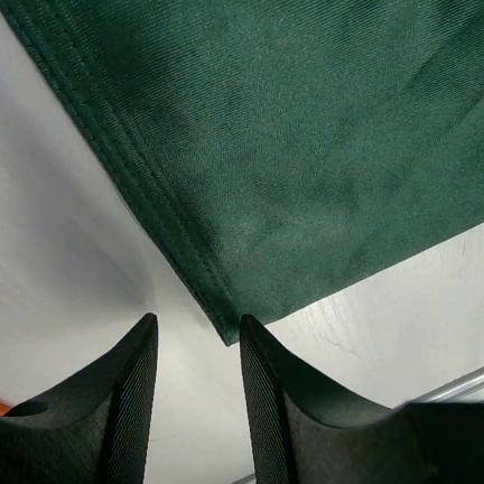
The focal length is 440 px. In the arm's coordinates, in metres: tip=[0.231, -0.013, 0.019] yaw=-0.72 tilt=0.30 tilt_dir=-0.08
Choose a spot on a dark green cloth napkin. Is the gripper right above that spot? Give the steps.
Dark green cloth napkin: pixel (294, 145)
Spot straight below the gripper: (189, 301)
Offset right in the image ≈ 0.031 m
Offset up in the image ≈ 0.056 m
Image right, in the arm's axes = (cos(yaw), sin(yaw)) = (cos(-0.72), sin(-0.72)) = (0.752, -0.659)
Image up, in the arm's axes = (-sin(yaw), cos(yaw)) = (0.659, 0.752)
Move = offset right * image right + offset up * image up = 0.031 * (0.752, -0.659) + 0.056 * (0.659, 0.752) = (0.060, 0.022) m
New position = tip + move = (0.231, -0.013) + (0.060, 0.022) = (0.291, 0.009) m
Distance to move = sqrt(0.060^2 + 0.022^2) = 0.064 m
Lined up (within 0.02 m)? 0.064 >= 0.02, so no
